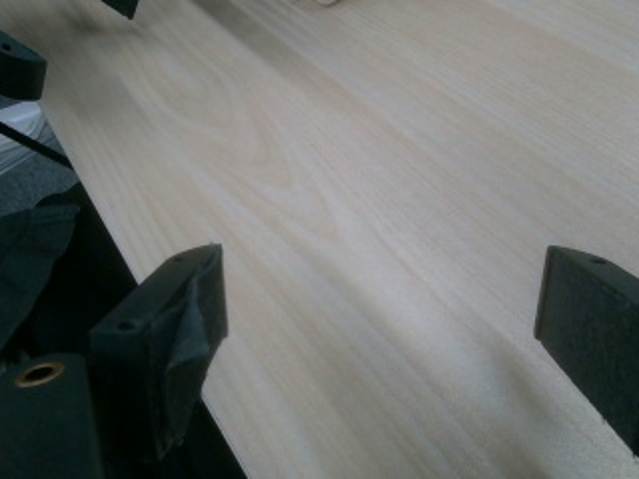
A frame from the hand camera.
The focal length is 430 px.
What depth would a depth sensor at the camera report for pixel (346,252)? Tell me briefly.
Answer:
I'd say 14.4 cm.
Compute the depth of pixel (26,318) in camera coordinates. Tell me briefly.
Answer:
I'd estimate 24.5 cm.
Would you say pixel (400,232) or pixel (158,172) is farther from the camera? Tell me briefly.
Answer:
Pixel (158,172) is the farther one.
